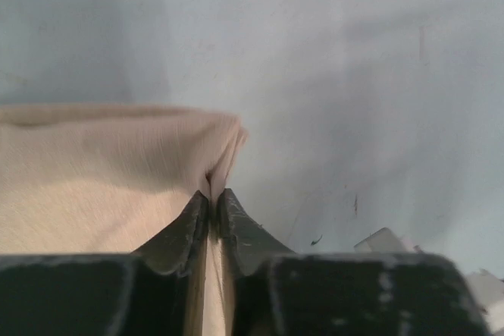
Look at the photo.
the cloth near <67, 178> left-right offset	left by 0.067 meters
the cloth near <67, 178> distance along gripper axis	0.005 meters
